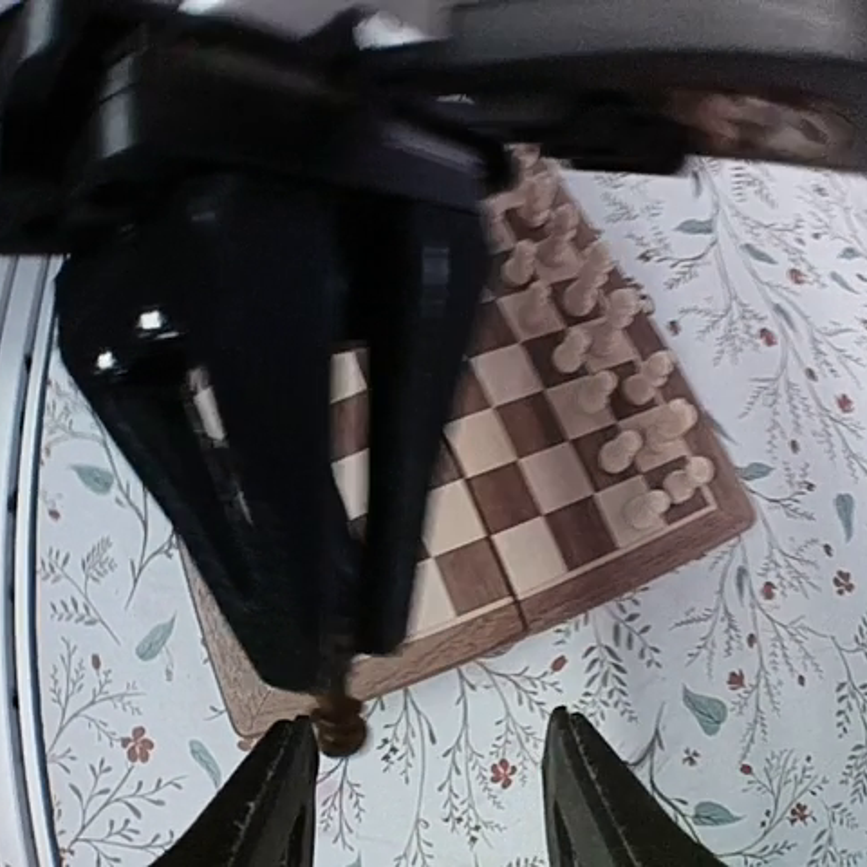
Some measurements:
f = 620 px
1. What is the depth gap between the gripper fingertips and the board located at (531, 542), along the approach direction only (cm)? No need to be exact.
roughly 18 cm
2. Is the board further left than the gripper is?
no
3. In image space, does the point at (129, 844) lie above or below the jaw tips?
below
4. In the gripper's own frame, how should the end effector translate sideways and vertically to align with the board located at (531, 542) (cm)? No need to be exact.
5 cm to the right and 9 cm down
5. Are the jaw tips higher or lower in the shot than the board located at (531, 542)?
lower
